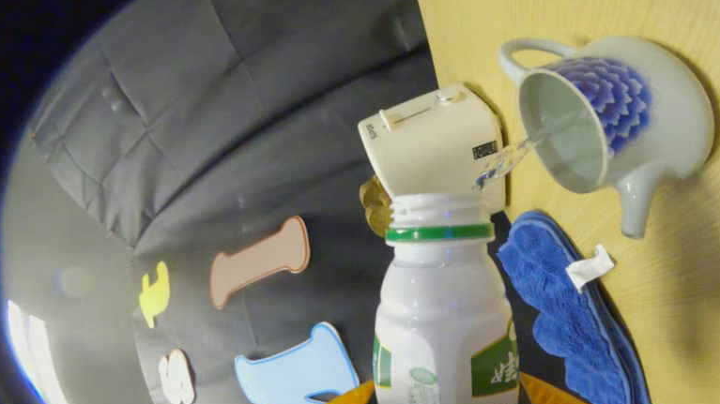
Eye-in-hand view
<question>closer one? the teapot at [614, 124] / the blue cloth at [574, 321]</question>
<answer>the teapot</answer>
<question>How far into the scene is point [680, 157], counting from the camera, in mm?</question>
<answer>~67 millimetres</answer>
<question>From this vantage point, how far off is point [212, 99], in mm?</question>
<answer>~656 millimetres</answer>
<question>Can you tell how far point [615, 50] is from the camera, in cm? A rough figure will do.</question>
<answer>~7 centimetres</answer>
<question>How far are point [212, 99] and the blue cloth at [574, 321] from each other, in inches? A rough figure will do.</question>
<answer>~34 inches</answer>
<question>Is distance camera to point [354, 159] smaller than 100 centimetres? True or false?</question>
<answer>true</answer>
